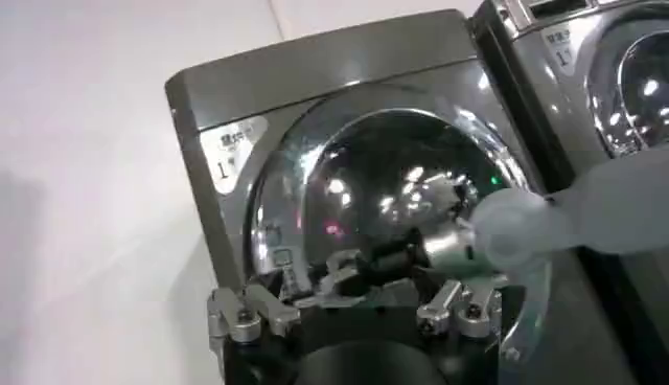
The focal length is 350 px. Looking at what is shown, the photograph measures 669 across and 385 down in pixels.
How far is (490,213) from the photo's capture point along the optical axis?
400 millimetres

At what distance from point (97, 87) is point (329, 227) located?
137.1cm

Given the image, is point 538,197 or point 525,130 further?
point 525,130

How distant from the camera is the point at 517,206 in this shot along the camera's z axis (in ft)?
1.295

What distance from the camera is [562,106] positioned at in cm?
82.7

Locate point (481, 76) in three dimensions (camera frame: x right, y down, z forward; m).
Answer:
(0.332, -0.273, 0.782)

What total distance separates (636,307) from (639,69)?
606 millimetres

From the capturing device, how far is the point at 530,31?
848 millimetres

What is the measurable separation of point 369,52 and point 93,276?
1.259m

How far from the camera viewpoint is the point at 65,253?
1272 mm

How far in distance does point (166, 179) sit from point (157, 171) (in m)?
0.052

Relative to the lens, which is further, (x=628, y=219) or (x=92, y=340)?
(x=92, y=340)

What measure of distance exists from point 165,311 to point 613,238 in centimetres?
135.6

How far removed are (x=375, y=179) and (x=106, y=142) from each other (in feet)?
4.089

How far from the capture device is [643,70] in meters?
0.893

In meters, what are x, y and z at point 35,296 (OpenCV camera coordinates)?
(-1.074, 0.356, 1.225)

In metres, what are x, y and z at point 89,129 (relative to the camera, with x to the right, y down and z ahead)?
(-1.004, -0.276, 1.395)

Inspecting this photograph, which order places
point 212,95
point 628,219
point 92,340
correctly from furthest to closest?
point 92,340 → point 212,95 → point 628,219

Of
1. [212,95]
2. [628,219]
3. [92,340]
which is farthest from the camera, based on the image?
[92,340]

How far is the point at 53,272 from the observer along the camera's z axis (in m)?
1.251

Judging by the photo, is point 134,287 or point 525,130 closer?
point 525,130

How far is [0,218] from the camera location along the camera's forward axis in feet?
4.168

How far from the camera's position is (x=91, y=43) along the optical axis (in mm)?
1485
